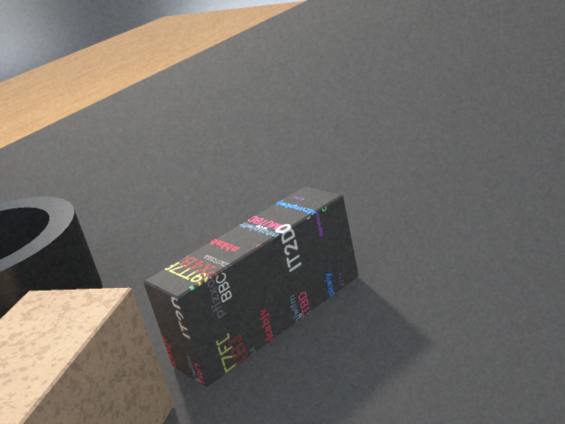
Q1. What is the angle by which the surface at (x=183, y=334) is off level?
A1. 90 deg

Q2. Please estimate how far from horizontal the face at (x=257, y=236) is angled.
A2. 0 deg

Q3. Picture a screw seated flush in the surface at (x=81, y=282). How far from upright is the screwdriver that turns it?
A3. 90 deg

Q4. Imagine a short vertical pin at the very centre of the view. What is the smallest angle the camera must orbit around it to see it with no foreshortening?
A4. 25 deg

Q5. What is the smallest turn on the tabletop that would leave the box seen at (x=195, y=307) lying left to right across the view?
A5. 43 deg

